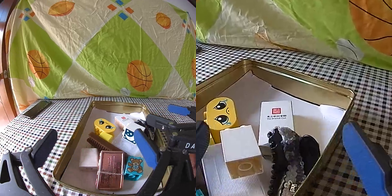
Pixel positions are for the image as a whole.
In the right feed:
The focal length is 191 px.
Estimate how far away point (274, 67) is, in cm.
30.8
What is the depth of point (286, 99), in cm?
29.7
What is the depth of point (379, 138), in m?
0.219
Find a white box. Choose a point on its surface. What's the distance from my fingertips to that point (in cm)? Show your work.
Where the fingertips would meet: pixel (277, 123), depth ≈ 12.9 cm
White box: pixel (275, 118), depth ≈ 22.6 cm
Forward = object depth - fingertip depth = 22.6 - 12.9 = 9.7 cm
Right of the fingertips ≈ -0.1 cm
Down from the fingertips ≈ 2.1 cm
Total distance = √(forward² + right² + down²) = √(9.7² + (-0.1)² + 2.1²) = 9.9 cm
